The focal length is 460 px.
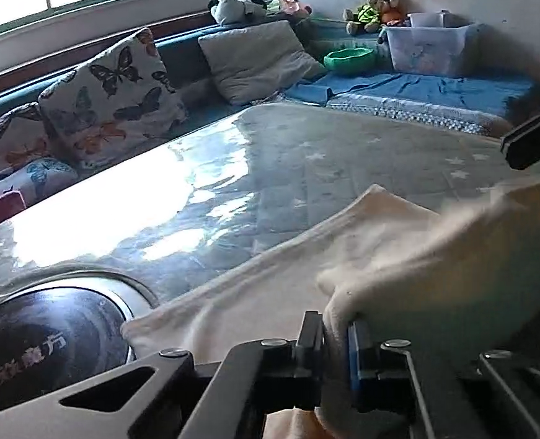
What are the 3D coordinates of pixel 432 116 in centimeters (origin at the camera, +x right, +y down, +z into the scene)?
(59.8, -38.6, 160.2)

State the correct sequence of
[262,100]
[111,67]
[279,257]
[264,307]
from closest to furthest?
[264,307] → [279,257] → [111,67] → [262,100]

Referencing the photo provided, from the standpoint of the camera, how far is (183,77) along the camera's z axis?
212.6 centimetres

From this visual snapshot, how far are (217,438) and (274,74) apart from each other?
2262mm

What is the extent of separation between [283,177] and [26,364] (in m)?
0.35

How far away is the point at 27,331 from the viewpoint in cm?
36.2

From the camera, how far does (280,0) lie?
8.401 ft

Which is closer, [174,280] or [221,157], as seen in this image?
[174,280]

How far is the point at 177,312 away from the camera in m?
0.34

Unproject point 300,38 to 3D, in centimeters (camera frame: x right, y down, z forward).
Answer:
(15.8, -103.8, 249.9)

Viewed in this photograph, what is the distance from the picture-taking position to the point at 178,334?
1.045 feet

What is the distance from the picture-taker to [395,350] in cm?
10.4

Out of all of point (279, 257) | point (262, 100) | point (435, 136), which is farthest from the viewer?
point (262, 100)

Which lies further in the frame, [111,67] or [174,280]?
[111,67]

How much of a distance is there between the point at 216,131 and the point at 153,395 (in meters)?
0.69

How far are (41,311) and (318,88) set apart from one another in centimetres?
180.8

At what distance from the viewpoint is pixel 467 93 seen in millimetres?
1683

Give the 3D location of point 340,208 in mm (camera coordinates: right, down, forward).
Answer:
(70, -11, 451)

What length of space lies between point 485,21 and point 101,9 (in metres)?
2.14

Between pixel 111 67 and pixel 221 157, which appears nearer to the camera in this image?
pixel 221 157

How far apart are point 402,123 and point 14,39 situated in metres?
2.36

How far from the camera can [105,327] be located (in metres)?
0.36

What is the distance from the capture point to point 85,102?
5.771 ft
